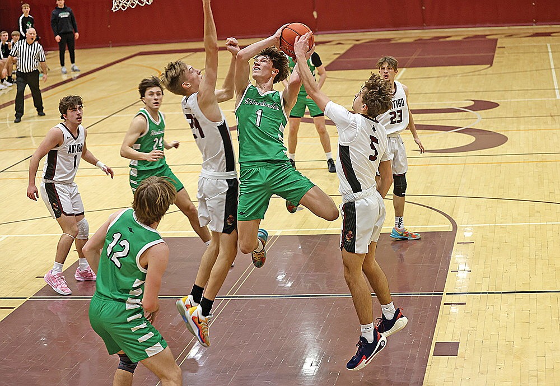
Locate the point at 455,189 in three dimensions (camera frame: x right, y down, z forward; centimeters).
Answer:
(218, -4, 1725)

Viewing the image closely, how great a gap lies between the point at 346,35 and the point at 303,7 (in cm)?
181

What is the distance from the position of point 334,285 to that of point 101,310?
15.6 ft

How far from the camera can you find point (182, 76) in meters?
10.8

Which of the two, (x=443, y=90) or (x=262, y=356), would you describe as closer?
(x=262, y=356)

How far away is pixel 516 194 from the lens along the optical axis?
54.2ft

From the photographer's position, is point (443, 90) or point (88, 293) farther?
point (443, 90)

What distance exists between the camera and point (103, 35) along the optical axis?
5053cm

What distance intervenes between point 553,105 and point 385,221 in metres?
10.6

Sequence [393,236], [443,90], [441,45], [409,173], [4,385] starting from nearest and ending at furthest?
1. [4,385]
2. [393,236]
3. [409,173]
4. [443,90]
5. [441,45]

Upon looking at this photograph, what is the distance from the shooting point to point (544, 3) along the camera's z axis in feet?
149

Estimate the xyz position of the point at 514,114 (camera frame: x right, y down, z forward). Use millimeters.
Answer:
(4188, -1408, 24639)

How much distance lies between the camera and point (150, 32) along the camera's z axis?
5059 cm

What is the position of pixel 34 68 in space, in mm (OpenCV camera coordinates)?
(-5060, -2562, 28475)

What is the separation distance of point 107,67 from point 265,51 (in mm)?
31264

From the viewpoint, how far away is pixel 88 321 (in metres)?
11.7

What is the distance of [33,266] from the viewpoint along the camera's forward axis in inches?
563

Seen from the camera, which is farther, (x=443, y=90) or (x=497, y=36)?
(x=497, y=36)

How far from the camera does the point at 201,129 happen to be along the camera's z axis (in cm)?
1097

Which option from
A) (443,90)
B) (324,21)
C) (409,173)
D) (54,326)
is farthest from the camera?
(324,21)

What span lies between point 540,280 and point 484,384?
10.1 ft

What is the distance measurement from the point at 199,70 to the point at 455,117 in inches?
561

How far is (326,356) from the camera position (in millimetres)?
10081
